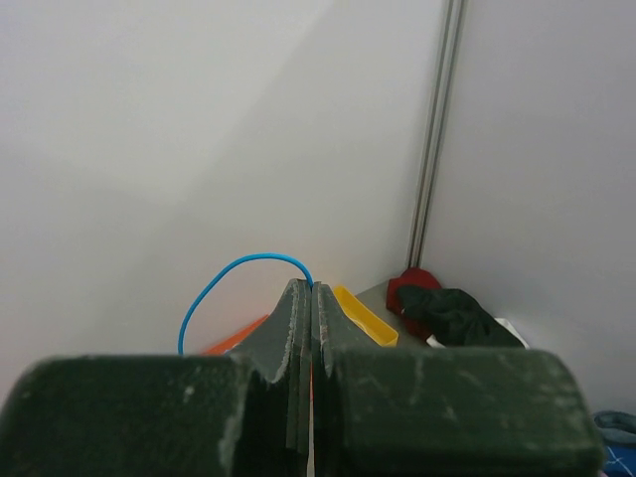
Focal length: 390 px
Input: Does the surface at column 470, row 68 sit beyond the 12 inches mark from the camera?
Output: Yes
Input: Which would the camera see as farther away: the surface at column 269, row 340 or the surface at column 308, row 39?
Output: The surface at column 308, row 39
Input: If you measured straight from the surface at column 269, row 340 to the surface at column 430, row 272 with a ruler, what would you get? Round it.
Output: Around 39 inches
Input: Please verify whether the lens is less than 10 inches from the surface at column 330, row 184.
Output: No
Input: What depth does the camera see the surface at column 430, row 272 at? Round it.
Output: Around 40 inches
